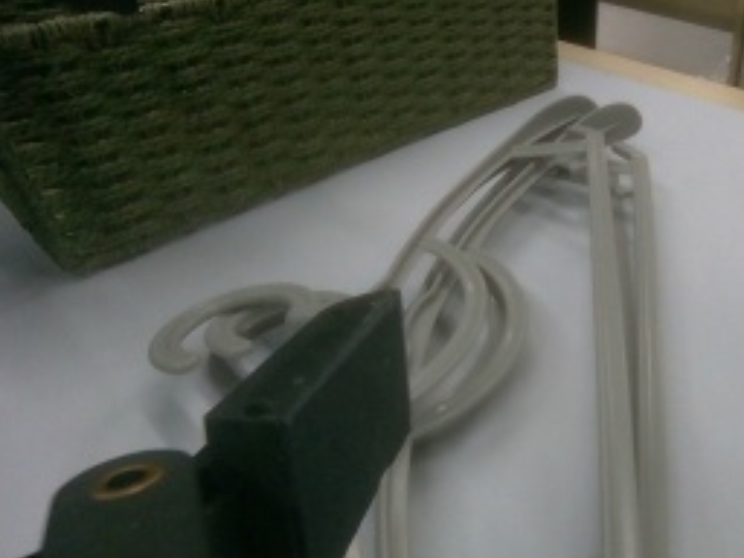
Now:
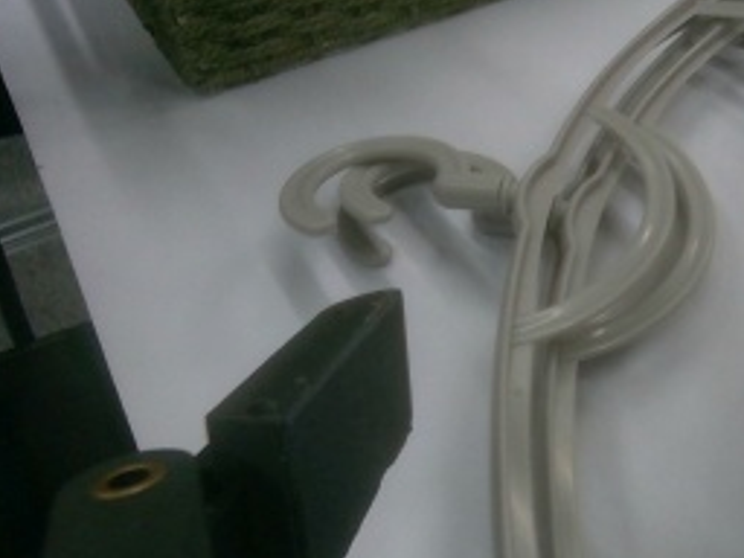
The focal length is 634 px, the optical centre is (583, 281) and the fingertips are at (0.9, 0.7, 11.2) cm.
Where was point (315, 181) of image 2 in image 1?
[183, 331]
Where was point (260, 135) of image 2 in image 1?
[135, 303]
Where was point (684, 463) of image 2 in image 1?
[514, 512]
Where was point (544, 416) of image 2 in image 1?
[385, 489]
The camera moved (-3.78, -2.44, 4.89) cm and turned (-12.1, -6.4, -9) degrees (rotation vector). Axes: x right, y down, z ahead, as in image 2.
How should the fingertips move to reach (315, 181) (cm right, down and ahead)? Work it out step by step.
Match in image 1: (183, 331)
Lens distortion: small
With the camera's turn undone = (183, 331) rotated by (12.1, 6.4, 9) degrees = (278, 143)
Parallax in y = 143 - 181 = -38 px
Pixels from centre = 143 - 281 = -138 px
Depth = (focal length * move down - pixels from centre * move ahead) / parallax = (634 * (-2.44) - (-138) * 4.89) / (-38) = (-1546.96 - (-674.82)) / (-38) = -872.14 / (-38) = 23.0 cm
Right of the camera = (x - centre x) * depth / focal length = (315 - 583) * 23.0 / 634 = -9.7 cm
Down from the camera = (y - centre y) * depth / focal length = (181 - 281) * 23.0 / 634 = -3.6 cm
Offset = (right, down, depth) - fingertips = (-9.7, -3.6, 23.0) - (0.9, 0.7, 11.2) = (-10.6, -4.3, 11.8) cm
Would the fingertips close on that exact spot? no
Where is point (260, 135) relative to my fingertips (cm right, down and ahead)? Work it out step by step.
Match in image 1: (135, 303)
Lens distortion: small
With the camera's turn undone = (135, 303) rotated by (12.1, 6.4, 9) degrees = (236, 109)
Parallax in y = 109 - 135 = -26 px
Pixels from centre = 109 - 281 = -172 px
Depth = (focal length * move down - pixels from centre * move ahead) / parallax = (634 * (-2.44) - (-172) * 4.89) / (-26) = (-1546.96 - (-841.08)) / (-26) = -705.88 / (-26) = 27.1 cm
Right of the camera = (x - centre x) * depth / focal length = (260 - 583) * 27.1 / 634 = -13.8 cm
Down from the camera = (y - centre y) * depth / focal length = (135 - 281) * 27.1 / 634 = -6.2 cm
Offset = (right, down, depth) - fingertips = (-13.8, -6.2, 27.1) - (0.9, 0.7, 11.2) = (-14.7, -6.9, 15.9) cm
Would the fingertips close on that exact spot? no
